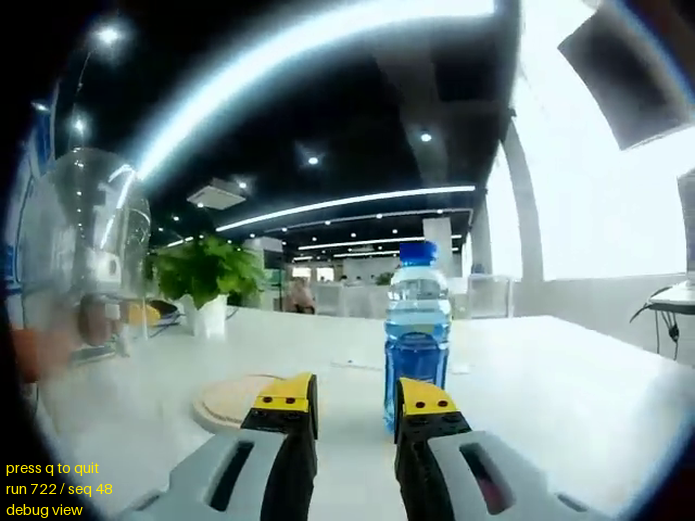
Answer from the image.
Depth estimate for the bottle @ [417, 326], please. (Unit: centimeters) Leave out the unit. 20
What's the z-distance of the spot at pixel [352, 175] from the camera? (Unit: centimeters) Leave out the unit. 356
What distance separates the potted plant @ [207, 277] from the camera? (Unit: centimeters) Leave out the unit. 54
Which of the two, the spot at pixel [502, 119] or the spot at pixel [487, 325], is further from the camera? spot at pixel [502, 119]
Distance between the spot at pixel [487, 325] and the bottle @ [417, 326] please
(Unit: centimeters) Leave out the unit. 73
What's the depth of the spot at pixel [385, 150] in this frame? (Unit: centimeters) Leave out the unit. 294
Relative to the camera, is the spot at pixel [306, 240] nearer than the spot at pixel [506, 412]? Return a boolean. False
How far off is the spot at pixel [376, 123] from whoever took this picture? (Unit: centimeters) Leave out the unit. 241
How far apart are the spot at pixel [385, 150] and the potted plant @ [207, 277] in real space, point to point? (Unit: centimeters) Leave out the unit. 305
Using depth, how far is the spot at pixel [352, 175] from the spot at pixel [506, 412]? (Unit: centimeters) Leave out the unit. 378
